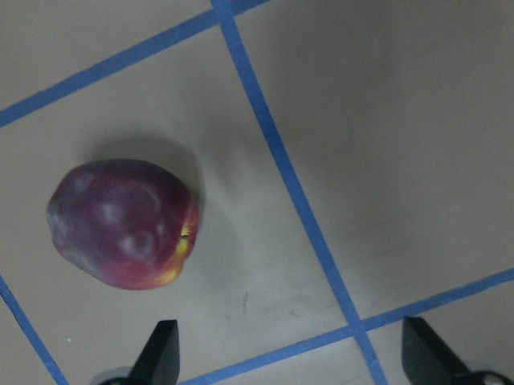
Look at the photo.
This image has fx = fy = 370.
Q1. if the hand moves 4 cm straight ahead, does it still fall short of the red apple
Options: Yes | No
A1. Yes

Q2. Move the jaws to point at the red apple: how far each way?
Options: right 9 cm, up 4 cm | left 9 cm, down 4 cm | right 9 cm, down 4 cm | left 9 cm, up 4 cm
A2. left 9 cm, up 4 cm

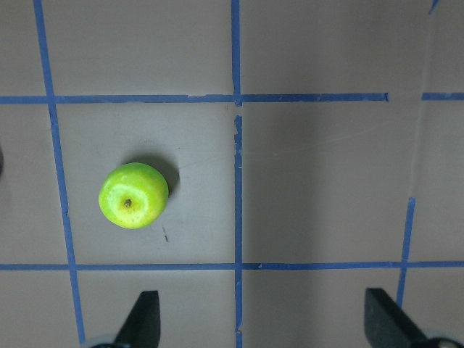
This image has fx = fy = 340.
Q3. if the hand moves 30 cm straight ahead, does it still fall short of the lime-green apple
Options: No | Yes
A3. No

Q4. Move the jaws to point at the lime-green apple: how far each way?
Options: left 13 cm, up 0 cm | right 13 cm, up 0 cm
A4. left 13 cm, up 0 cm

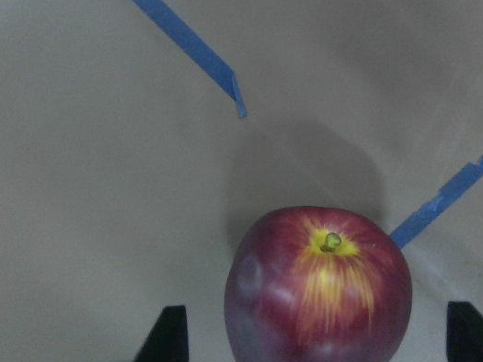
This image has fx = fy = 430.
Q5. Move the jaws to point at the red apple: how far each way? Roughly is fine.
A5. Right 0 cm, up 1 cm.

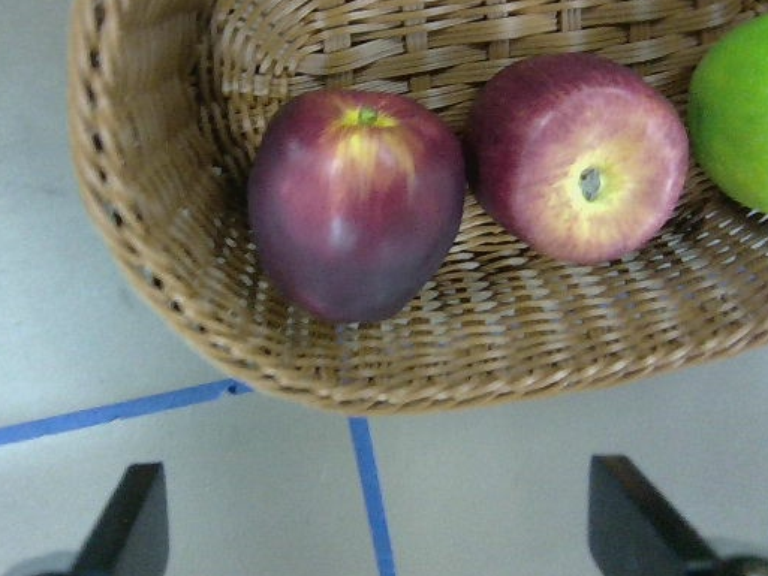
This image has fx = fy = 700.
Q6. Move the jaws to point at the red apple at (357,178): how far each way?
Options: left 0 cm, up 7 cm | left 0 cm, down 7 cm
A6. left 0 cm, up 7 cm

